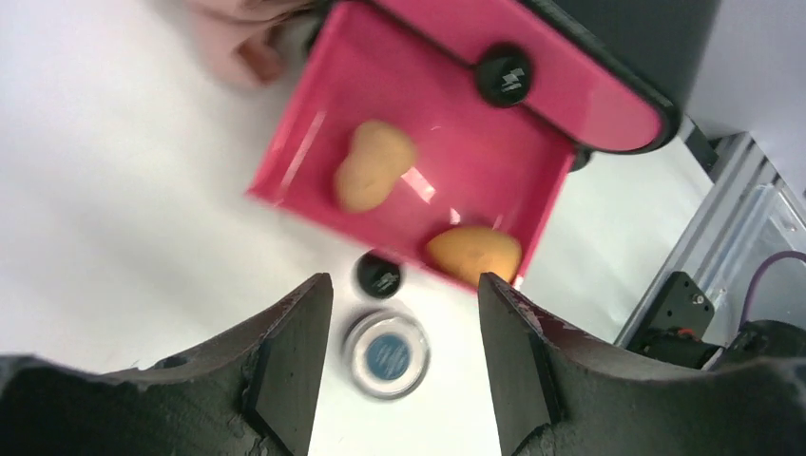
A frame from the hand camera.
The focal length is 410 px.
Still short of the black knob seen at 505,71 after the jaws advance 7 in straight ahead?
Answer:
no
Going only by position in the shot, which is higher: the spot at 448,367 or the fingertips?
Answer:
the fingertips
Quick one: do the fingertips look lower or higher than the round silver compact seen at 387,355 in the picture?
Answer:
higher
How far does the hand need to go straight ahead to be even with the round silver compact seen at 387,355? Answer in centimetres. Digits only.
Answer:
3.9
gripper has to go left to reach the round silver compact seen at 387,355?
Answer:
yes
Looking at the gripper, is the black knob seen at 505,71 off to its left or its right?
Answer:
right
